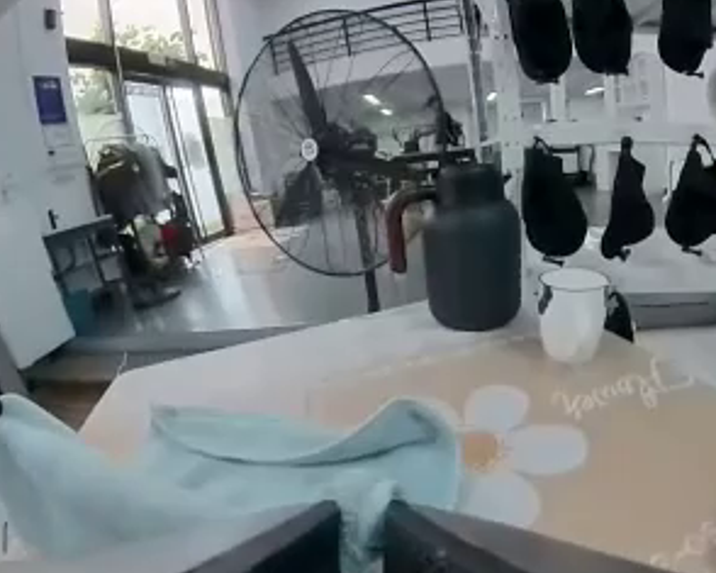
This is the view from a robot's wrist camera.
How far into the scene is the towel at (203,454), counting from the camera? Report lengths in mm. 282
Of the point at (137,245) and the point at (381,257), which has the smaller depth? point at (381,257)
Depth of the point at (505,486) from the viewer? Report lengths in mm. 247
How far is the towel at (203,454) from the point at (137,245)? Report lengths in mm. 3621
